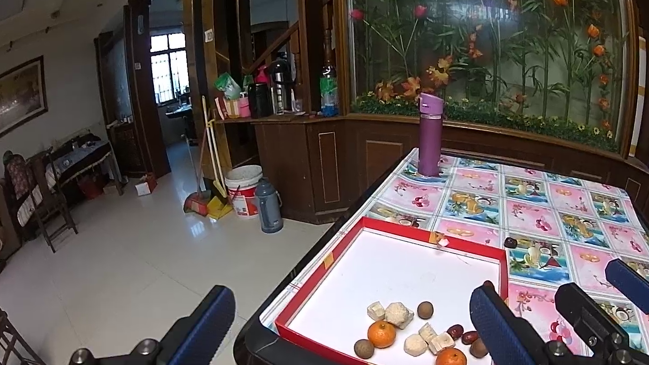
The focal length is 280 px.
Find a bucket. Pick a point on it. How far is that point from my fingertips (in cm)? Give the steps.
Where the fingertips would meet: at (350, 282), depth: about 13.1 cm
Bucket: at (243, 192), depth: about 190.0 cm
Forward = object depth - fingertip depth = 190.0 - 13.1 = 176.9 cm
Right of the fingertips: about -77.1 cm
Down from the fingertips: about -15.9 cm
Total distance = sqrt(forward^2 + right^2 + down^2) = sqrt(176.9^2 + (-77.1)^2 + (-15.9)^2) = 193.6 cm
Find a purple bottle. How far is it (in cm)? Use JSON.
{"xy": [430, 134], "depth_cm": 69.0}
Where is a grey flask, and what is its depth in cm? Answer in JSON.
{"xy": [268, 205], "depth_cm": 177.1}
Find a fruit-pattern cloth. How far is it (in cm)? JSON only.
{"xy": [557, 209], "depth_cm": 55.8}
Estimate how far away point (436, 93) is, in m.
1.42
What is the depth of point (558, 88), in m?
1.13
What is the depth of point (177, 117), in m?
3.45
